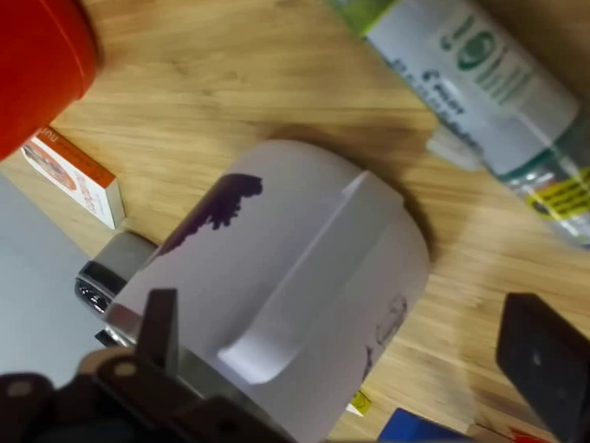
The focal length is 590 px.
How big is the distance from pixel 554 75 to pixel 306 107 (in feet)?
0.284

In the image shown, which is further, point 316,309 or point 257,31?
point 257,31

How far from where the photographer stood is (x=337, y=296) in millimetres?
163

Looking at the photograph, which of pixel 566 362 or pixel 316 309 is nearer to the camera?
pixel 566 362

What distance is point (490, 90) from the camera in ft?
0.429

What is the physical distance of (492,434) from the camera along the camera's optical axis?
14.24 inches

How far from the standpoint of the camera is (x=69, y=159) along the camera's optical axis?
41.7 centimetres

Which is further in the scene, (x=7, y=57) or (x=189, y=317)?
(x=7, y=57)

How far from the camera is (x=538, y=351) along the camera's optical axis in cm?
14.7

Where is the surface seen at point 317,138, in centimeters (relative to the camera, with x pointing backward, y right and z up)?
(-22.1, 0.8, 3.0)

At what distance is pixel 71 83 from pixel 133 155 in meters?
0.103

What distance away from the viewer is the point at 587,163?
0.135 metres

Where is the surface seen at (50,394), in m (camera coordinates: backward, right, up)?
(-0.103, -0.044, -0.032)

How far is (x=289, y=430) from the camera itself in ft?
0.604

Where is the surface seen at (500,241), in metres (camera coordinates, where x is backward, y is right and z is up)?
(-0.207, 0.068, -0.007)

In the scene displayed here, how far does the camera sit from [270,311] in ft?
0.515

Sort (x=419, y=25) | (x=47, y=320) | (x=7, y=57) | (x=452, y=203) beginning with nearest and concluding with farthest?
1. (x=419, y=25)
2. (x=452, y=203)
3. (x=7, y=57)
4. (x=47, y=320)

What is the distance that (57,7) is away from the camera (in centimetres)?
23.3

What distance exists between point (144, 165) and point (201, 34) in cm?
16.5

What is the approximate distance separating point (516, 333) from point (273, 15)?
0.113 metres

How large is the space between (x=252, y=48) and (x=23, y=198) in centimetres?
116.1

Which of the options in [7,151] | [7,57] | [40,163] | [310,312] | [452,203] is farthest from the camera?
[40,163]

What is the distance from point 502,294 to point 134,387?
166mm
